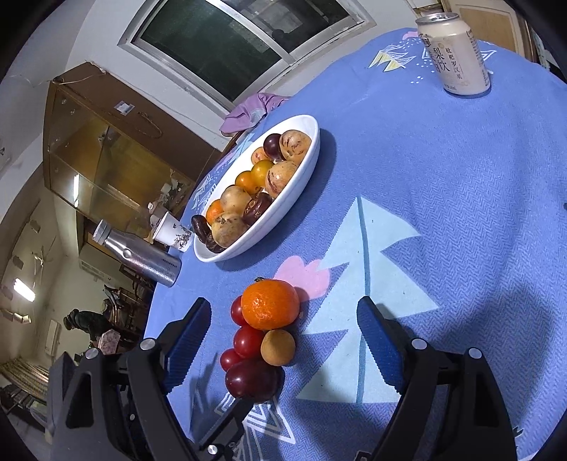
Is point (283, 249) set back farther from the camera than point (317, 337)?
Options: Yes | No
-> Yes
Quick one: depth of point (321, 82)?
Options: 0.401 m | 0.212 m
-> 0.401 m
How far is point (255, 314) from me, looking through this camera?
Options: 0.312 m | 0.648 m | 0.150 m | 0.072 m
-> 0.150 m
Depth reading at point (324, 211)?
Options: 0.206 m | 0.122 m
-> 0.206 m
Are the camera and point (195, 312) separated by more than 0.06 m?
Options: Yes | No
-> Yes
